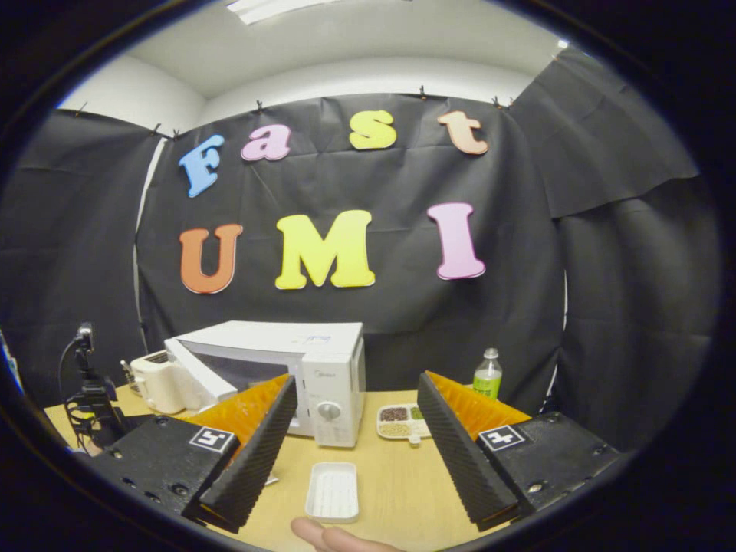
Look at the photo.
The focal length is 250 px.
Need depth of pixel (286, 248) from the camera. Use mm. About 837 millimetres
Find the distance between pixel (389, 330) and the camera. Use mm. About 798 millimetres
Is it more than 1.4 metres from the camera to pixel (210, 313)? No
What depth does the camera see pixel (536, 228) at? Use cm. About 74.6 centimetres
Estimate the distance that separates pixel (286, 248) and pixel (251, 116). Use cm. About 83.1 centimetres
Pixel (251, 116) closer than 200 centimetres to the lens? Yes
